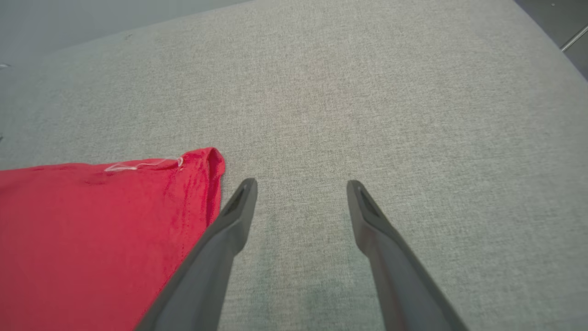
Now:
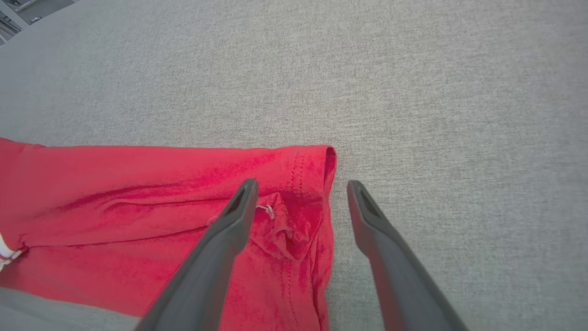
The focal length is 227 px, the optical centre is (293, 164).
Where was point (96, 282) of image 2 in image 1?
out of view
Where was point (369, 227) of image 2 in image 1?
on the gripper
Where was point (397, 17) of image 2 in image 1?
[281, 152]
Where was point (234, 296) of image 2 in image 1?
out of view
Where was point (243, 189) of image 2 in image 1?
on the gripper
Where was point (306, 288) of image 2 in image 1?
out of view
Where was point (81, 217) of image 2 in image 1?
out of view
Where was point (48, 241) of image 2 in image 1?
out of view
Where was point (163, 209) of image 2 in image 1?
out of view
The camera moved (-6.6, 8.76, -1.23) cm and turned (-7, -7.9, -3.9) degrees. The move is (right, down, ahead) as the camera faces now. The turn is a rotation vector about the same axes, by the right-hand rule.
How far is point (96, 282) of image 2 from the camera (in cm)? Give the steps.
Match in image 1: out of view, so can't triangulate
Depth by eye ≈ 17.0 cm
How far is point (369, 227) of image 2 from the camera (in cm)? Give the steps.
Match in image 1: it moves with the camera, so can't triangulate
Depth by eye ≈ 7.8 cm
